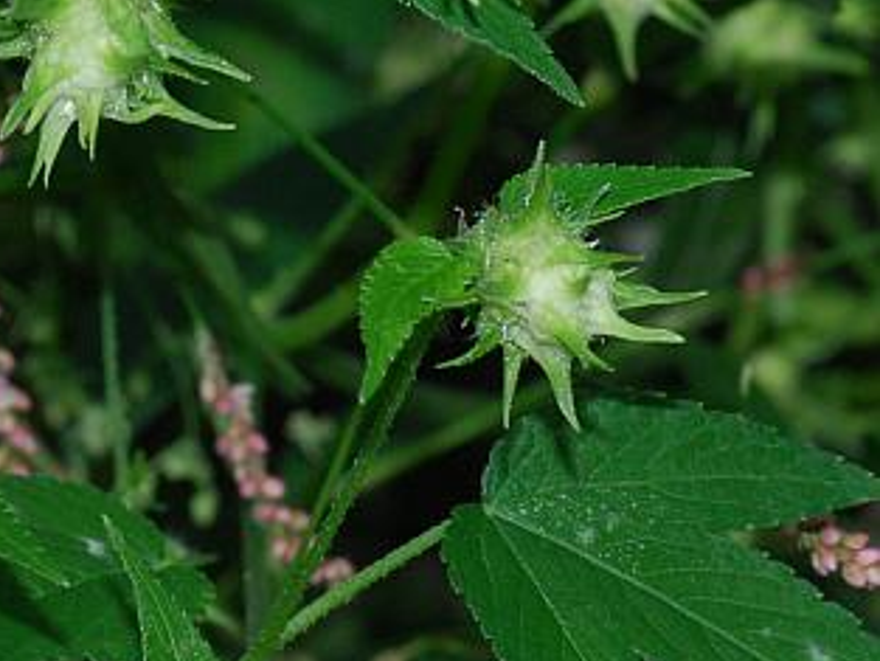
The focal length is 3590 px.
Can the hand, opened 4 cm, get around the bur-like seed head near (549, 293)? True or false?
True.

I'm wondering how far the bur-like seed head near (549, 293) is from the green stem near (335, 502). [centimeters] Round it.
3 cm.

